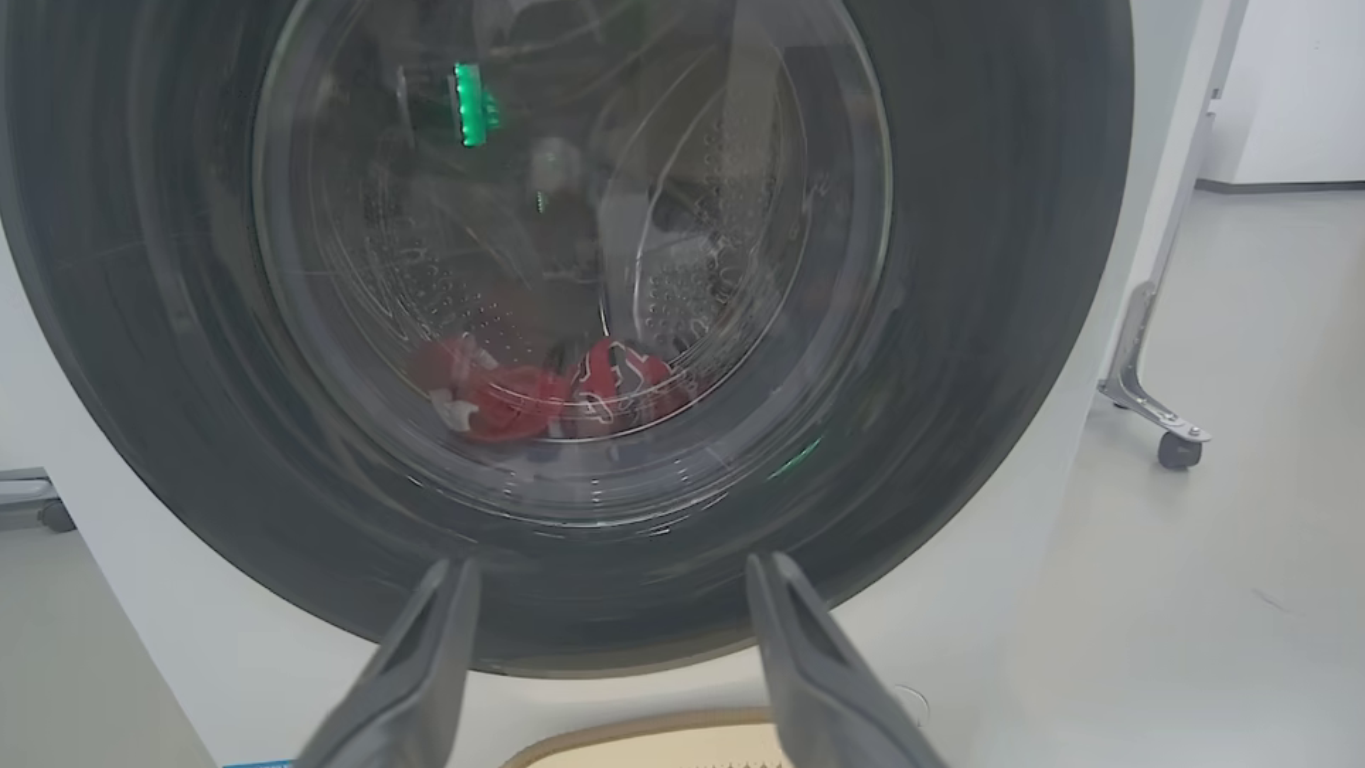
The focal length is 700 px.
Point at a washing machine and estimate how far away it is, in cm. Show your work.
Position in the image: (572, 269)
Edges: (10, 394), (1091, 394)
Apparent span = 1091 − 10 = 1081 px
Real span ≈ 55.3 cm
Distance = focal length × real span ÷ apparent span = 700 × 55.3 ÷ 1081 = 35.8 cm
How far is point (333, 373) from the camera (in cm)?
35.1
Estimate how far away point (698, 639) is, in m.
0.389
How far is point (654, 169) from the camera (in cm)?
34.9
